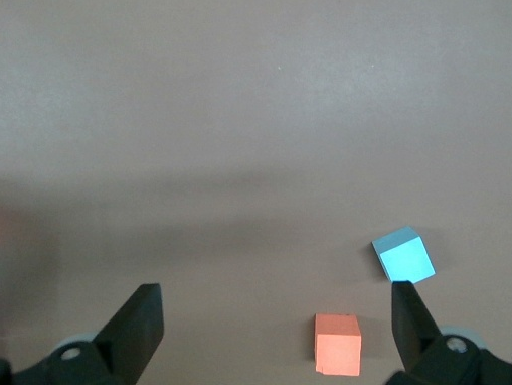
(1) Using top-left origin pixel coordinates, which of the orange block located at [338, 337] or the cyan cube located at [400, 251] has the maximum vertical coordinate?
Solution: the orange block
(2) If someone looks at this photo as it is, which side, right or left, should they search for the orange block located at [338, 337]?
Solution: right
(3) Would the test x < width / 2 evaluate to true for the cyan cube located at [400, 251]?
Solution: no
